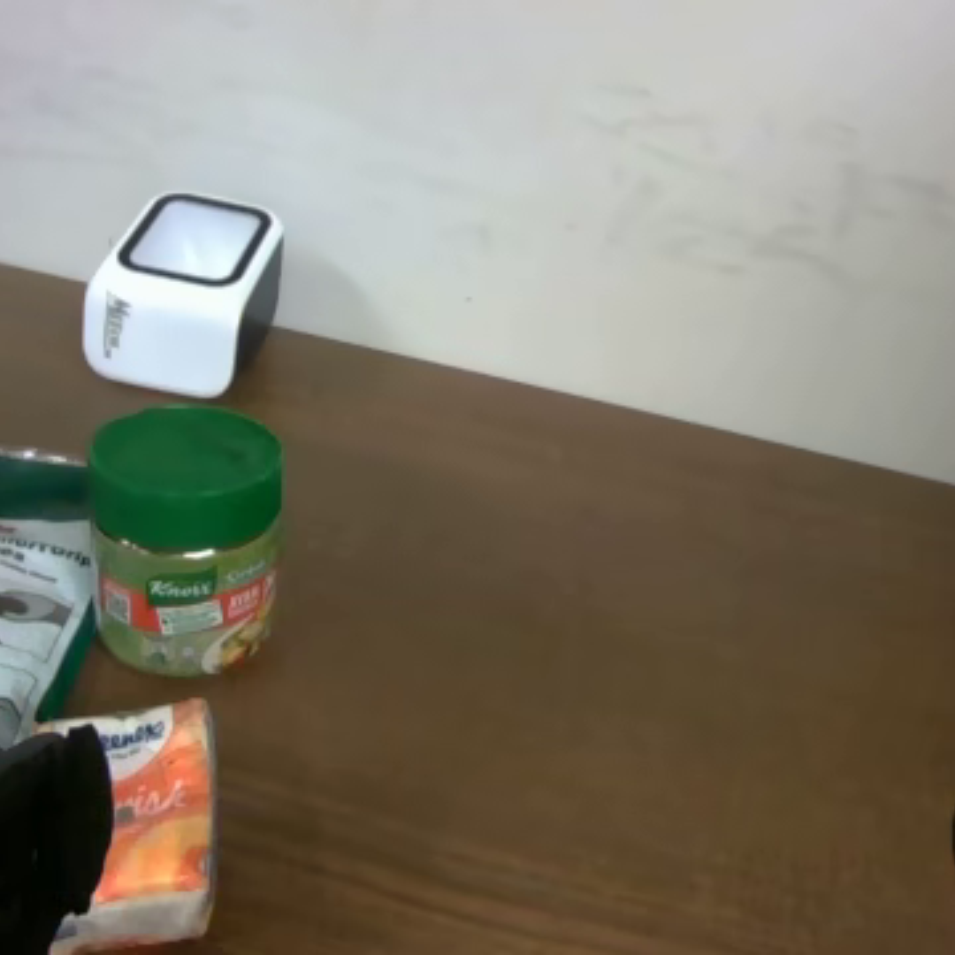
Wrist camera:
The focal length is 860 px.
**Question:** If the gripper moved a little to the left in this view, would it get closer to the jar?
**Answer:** yes

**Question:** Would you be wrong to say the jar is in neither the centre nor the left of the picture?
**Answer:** yes

